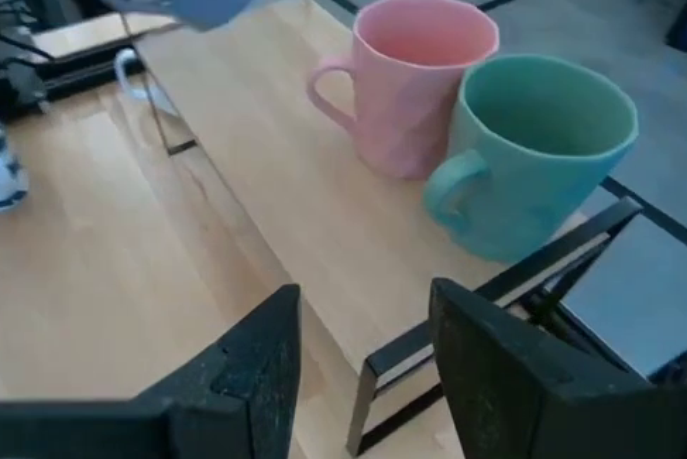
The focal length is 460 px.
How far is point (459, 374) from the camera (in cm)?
8.8
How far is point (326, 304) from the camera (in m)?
0.27
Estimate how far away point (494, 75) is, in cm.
25.7
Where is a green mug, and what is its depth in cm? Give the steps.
Pixel: (542, 120)
Edges: (445, 226), (585, 69)
Size in pixels = √((585 − 445)² + (226 − 69)²) = 210 px
True size ≈ 11.2 cm
Distance from the camera = focal length × true size ÷ size in pixels = 460 × 11.2 ÷ 210 = 24.5 cm
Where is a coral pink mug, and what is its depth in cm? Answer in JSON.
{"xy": [423, 34], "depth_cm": 30.5}
